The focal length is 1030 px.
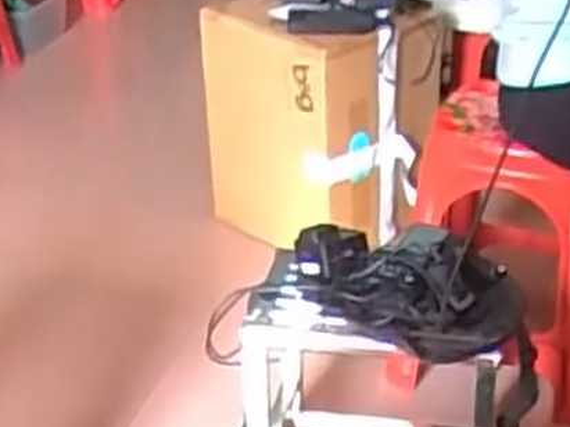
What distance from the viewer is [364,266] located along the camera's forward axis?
1.327m

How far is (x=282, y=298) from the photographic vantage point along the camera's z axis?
135.2cm

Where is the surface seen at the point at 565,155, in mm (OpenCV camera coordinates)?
(408, -84, 1466)

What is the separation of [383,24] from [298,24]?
158mm

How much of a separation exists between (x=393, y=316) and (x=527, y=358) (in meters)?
0.176

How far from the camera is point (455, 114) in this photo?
5.137 feet

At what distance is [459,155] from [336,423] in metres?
0.443

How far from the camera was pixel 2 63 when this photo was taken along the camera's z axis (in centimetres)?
283.1

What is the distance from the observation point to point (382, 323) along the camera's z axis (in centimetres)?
128.0

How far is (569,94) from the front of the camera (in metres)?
1.347

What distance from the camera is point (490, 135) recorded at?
59.06 inches

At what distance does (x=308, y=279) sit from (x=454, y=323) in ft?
0.661

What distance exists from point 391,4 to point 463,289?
733mm

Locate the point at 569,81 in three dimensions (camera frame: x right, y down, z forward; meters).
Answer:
(0.384, -0.179, 1.358)

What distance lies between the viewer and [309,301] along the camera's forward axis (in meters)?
1.336

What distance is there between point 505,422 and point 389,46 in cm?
81.6

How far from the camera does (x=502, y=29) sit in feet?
4.787

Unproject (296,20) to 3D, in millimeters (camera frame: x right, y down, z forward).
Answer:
(22, -356, 1888)
